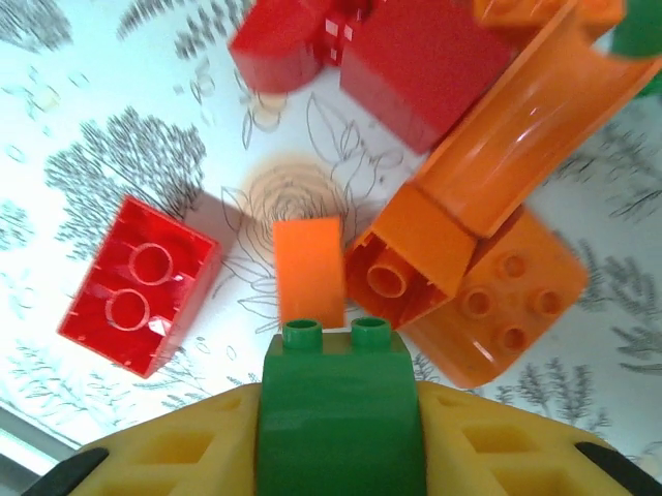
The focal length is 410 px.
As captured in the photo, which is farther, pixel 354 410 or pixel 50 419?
pixel 50 419

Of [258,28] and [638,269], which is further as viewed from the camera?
[638,269]

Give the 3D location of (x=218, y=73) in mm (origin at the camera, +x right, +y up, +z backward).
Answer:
(-41, 62, -144)

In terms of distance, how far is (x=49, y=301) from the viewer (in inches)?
5.67

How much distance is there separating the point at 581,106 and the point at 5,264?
0.197 meters

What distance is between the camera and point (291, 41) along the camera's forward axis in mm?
116

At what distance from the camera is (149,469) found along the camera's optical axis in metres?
0.058

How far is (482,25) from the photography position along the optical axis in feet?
0.374

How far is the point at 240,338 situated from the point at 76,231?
0.070 metres

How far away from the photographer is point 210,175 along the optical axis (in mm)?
144

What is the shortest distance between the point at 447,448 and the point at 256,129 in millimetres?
119

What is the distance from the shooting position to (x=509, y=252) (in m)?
0.128

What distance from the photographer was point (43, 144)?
14.3 centimetres

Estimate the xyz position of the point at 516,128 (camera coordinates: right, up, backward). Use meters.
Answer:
(0.055, 0.036, -0.121)

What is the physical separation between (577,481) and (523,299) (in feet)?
0.260

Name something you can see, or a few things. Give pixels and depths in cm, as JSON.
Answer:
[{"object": "red lego", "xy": [140, 284], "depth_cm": 12.9}, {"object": "green lego", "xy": [340, 408], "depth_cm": 7.9}]

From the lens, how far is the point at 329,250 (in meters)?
0.117

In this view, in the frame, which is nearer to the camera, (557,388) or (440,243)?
(440,243)
